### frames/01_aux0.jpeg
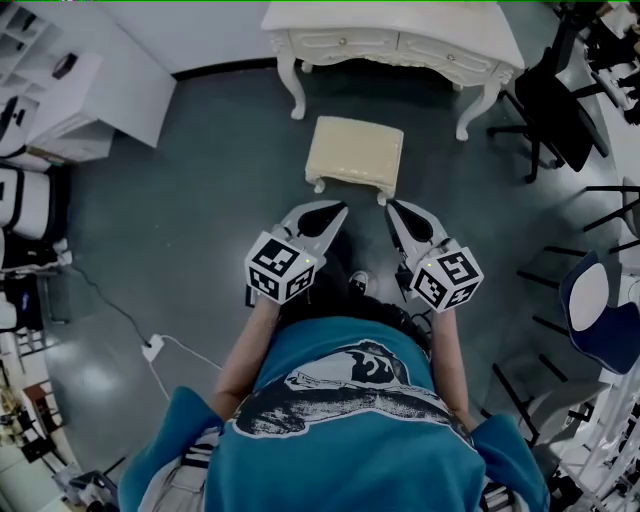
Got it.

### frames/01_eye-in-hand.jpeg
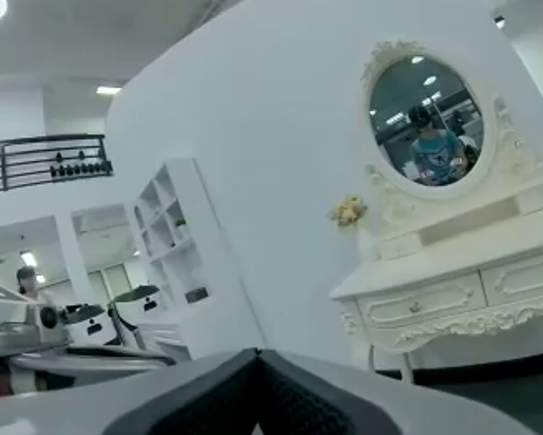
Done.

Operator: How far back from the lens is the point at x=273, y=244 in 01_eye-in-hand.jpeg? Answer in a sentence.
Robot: That's 1.56 meters.
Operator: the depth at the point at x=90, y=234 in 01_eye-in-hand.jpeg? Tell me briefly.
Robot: Around 3.93 meters.
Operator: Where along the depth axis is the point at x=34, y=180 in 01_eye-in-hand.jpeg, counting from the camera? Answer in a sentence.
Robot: That's 2.54 meters.
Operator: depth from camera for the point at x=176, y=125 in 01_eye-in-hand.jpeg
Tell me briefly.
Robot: Close to 2.02 meters.
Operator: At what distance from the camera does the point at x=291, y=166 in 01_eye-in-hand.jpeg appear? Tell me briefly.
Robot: Estimated at 1.38 meters.
